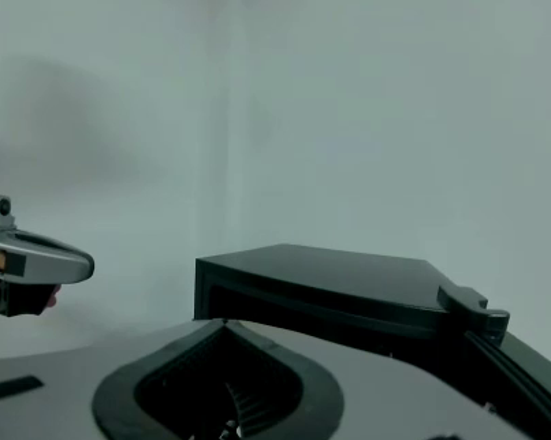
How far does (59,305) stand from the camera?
0.32 meters

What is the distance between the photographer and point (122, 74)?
43.1 centimetres

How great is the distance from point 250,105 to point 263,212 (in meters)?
0.38

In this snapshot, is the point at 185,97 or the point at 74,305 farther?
the point at 185,97

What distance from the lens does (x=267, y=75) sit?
645 millimetres

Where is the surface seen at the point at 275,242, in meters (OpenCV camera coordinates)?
(0.001, 0.070, 0.646)

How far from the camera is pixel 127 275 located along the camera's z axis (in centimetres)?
49.7

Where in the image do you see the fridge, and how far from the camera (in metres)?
(337, 289), 0.236 metres

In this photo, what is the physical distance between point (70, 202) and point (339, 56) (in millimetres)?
863

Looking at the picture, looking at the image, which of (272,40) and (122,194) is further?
(272,40)

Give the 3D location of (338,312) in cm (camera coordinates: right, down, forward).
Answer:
(7.2, 10.0, 21.9)

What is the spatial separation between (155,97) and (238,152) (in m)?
0.34

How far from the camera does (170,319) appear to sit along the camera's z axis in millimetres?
631

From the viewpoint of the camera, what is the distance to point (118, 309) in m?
0.46

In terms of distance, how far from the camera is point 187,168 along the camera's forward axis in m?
0.68

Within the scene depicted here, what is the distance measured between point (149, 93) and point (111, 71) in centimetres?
14.2

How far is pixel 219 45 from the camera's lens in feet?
2.27
